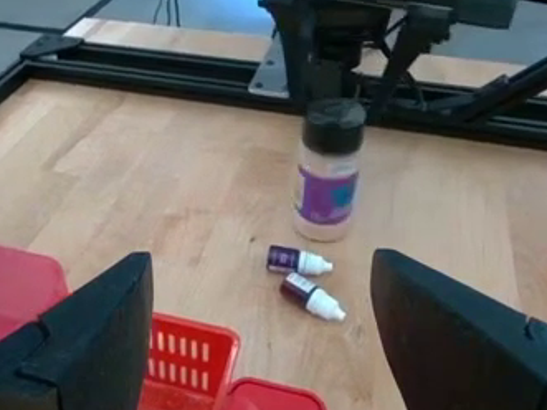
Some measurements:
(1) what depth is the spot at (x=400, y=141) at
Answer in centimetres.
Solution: Close to 55.1cm.
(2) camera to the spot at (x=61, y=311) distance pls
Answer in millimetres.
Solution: Somewhere near 76mm.
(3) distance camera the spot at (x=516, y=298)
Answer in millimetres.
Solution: About 414mm.
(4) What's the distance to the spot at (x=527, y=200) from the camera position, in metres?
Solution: I'd estimate 0.494m.
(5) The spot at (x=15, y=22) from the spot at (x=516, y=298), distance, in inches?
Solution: It's about 113.9in.
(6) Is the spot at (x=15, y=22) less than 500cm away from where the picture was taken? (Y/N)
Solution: Y
